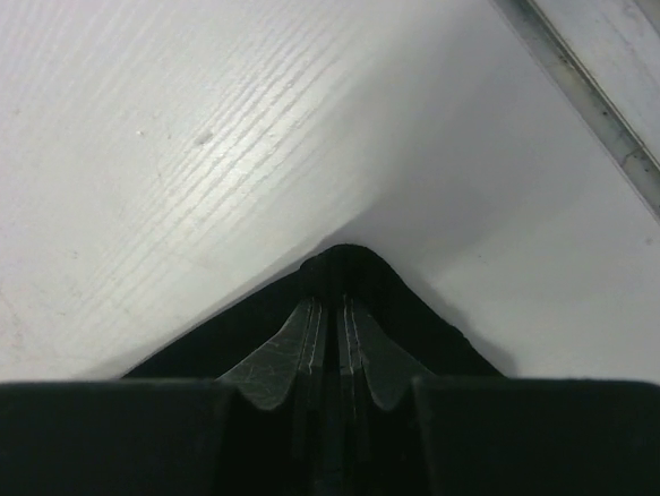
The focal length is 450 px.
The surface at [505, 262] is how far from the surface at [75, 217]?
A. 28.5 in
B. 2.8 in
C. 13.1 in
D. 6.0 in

D

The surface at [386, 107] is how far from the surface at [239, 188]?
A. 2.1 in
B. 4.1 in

A

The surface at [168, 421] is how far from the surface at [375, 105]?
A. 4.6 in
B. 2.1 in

A

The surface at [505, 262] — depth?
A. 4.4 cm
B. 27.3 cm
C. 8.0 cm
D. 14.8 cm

D

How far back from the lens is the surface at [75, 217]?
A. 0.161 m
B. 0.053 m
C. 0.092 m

A

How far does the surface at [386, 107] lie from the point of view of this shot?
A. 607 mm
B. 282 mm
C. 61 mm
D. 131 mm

D

